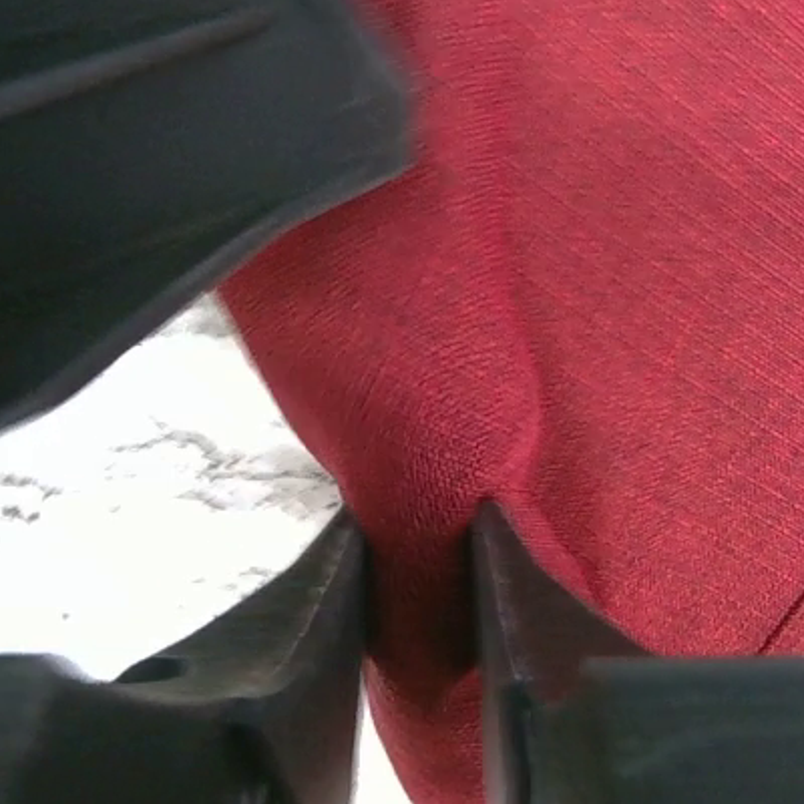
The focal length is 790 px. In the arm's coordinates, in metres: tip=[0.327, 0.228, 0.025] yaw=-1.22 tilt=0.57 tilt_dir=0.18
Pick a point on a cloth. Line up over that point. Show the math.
Cloth: at (734, 248)
Going straight down, the gripper lands at: (423, 522)
Error right in the picture ~ 0.060 m
Error up in the picture ~ 0.048 m
Picture right, in the arm's axes = (cos(yaw), sin(yaw)) = (cos(-1.22), sin(-1.22)) = (0.344, -0.939)
Picture up, in the arm's axes = (-sin(yaw), cos(yaw)) = (0.939, 0.344)
Move = error right * picture right + error up * picture up = 0.060 * (0.344, -0.939) + 0.048 * (0.939, 0.344) = (0.066, -0.040) m
Goal = tip + move = (0.327, 0.228) + (0.066, -0.040) = (0.393, 0.188) m
Distance to move = sqrt(0.066**2 + (-0.040)**2) = 0.077 m
Lined up to begin with (within 0.02 m)? 0.077 >= 0.02, so no
